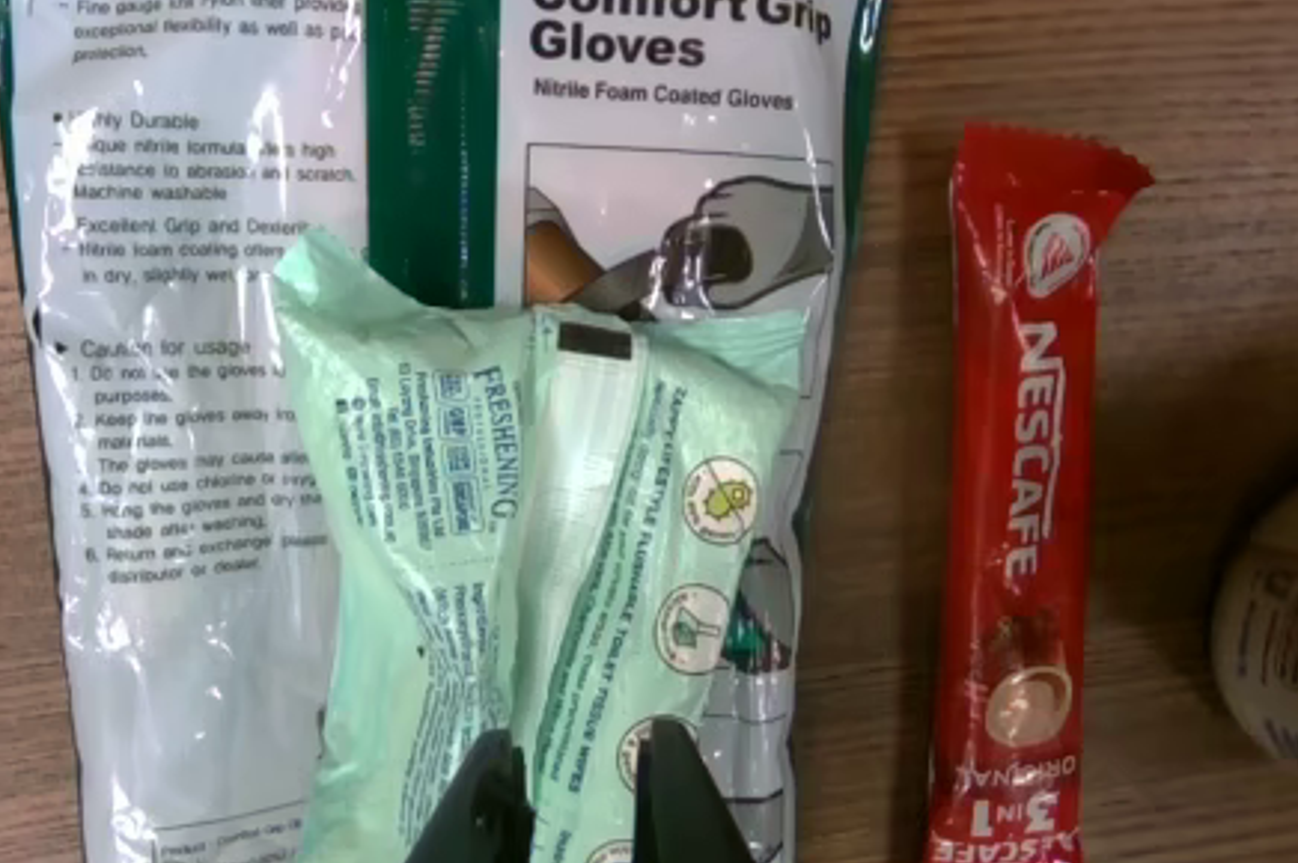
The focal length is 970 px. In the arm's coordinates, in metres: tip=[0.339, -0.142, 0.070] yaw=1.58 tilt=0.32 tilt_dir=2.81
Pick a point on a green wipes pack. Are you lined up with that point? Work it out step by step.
Green wipes pack: pixel (522, 557)
Going straight down, the gripper lands at: (547, 637)
Gap right in the picture ≈ -0.004 m
Gap up in the picture ≈ 0.012 m
Picture right, in the arm's axes = (cos(yaw), sin(yaw)) = (cos(1.58), sin(1.58)) = (-0.009, 1.000)
Picture up, in the arm's axes = (-sin(yaw), cos(yaw)) = (-1.000, -0.009)
Move = gap right × picture right + gap up × picture up = -0.004 × (-0.009, 1.000) + 0.012 × (-1.000, -0.009) = (-0.012, -0.004) m
Target = tip + move = (0.339, -0.142) + (-0.012, -0.004) = (0.327, -0.146) m
Length of the move = √((-0.012)² + (-0.004)²) = 0.013 m
Lined up (within 0.02 m)? 0.013 < 0.02, so yes
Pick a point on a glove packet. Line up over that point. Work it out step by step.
Glove packet: pixel (197, 257)
Going straight down, the gripper lands at: (547, 637)
Gap right in the picture ≈ -0.053 m
Gap up in the picture ≈ 0.052 m
Picture right, in the arm's axes = (cos(yaw), sin(yaw)) = (cos(1.58), sin(1.58)) = (-0.009, 1.000)
Picture up, in the arm's axes = (-sin(yaw), cos(yaw)) = (-1.000, -0.009)
Move = gap right × picture right + gap up × picture up = -0.053 × (-0.009, 1.000) + 0.052 × (-1.000, -0.009) = (-0.052, -0.053) m
Target = tip + move = (0.339, -0.142) + (-0.052, -0.053) = (0.287, -0.195) m
Length of the move = √((-0.052)² + (-0.053)²) = 0.074 m
Lined up already (within 0.02 m)? 0.074 ≥ 0.02, so no
